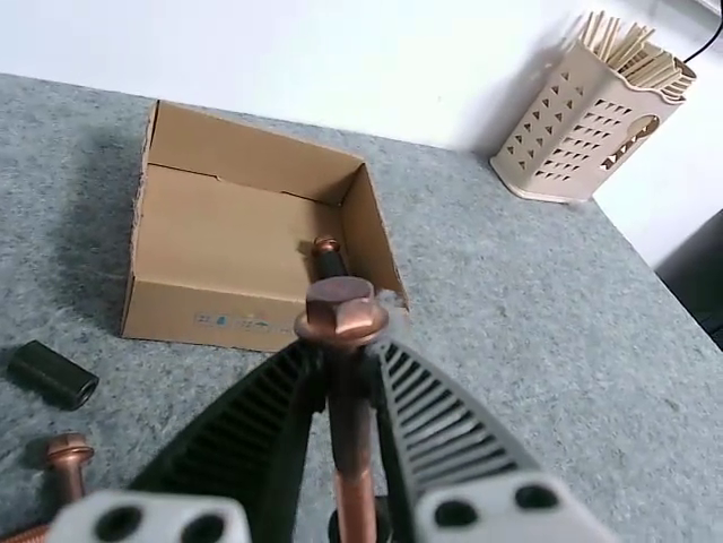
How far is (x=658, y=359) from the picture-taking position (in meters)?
0.453

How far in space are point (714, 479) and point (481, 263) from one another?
0.772 ft

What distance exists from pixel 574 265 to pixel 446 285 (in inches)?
6.98

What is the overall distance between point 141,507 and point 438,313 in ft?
1.024

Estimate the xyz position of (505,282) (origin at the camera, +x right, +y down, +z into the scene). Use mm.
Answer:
(124, 10, 435)

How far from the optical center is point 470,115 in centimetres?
59.1

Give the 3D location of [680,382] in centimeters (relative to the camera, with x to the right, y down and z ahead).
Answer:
(27.8, 9.7, 44.4)

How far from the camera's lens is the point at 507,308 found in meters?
0.412

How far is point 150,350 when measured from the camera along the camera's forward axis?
270 mm

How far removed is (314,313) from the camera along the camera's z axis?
118mm

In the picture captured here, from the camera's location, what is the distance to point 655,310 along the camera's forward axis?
0.510 meters

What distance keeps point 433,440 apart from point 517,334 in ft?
1.060

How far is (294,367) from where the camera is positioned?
0.376 ft

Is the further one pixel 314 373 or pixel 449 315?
pixel 449 315

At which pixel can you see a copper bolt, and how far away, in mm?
(342, 313), 115 mm

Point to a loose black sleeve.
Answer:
[54,376]

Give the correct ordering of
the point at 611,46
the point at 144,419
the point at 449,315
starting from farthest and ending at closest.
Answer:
the point at 611,46 → the point at 449,315 → the point at 144,419

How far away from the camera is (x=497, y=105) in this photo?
0.593 metres

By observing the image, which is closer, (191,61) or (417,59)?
(191,61)
